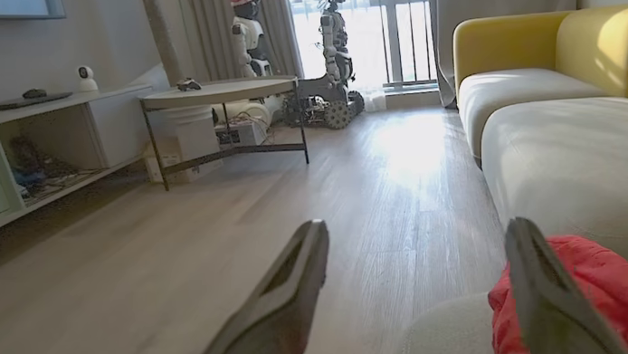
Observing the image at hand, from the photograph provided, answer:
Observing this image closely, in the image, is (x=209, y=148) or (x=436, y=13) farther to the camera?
(x=436, y=13)

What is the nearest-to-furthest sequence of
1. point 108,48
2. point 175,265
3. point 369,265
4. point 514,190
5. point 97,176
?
point 514,190
point 369,265
point 175,265
point 97,176
point 108,48

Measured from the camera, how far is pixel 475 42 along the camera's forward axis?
2654 mm

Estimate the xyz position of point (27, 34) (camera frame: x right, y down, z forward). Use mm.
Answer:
(-1340, -682, 2424)

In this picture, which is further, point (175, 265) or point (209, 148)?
point (209, 148)

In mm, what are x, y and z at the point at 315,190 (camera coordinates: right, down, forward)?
(12, 61, 2060)

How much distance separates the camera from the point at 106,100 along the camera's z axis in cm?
230.3

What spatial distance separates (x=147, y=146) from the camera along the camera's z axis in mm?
2527

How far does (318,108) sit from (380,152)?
101.7 centimetres

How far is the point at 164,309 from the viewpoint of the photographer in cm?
134.2

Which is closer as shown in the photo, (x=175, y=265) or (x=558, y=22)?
(x=175, y=265)

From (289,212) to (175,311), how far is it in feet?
2.147

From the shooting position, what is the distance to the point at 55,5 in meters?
2.499

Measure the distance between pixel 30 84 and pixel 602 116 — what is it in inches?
97.73

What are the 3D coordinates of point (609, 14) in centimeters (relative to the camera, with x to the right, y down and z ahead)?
(124.2, -69.1, 167.8)

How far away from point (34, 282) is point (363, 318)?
45.42 inches

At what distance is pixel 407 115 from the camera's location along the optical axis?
331.6 cm

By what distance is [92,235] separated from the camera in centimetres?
200.3

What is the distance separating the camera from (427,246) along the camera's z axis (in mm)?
1361

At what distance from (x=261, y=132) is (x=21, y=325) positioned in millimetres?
1897

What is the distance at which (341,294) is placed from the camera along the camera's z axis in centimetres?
122.3

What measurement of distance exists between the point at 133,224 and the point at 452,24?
260.2 centimetres

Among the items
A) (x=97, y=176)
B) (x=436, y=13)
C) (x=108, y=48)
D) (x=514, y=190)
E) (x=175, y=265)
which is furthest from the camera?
(x=436, y=13)
